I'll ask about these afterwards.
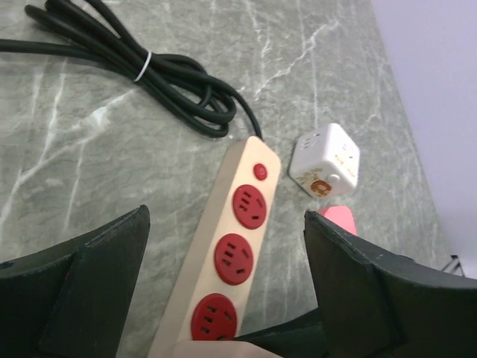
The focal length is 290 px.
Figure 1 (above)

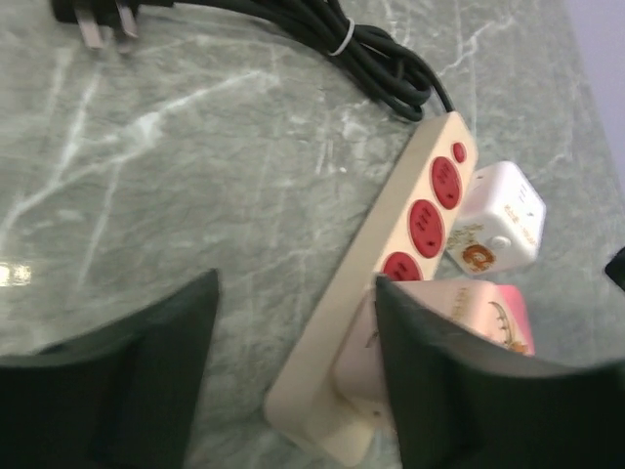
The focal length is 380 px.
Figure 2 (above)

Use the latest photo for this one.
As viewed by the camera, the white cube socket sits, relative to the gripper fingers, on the right.
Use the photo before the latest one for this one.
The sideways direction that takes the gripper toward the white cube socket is right.
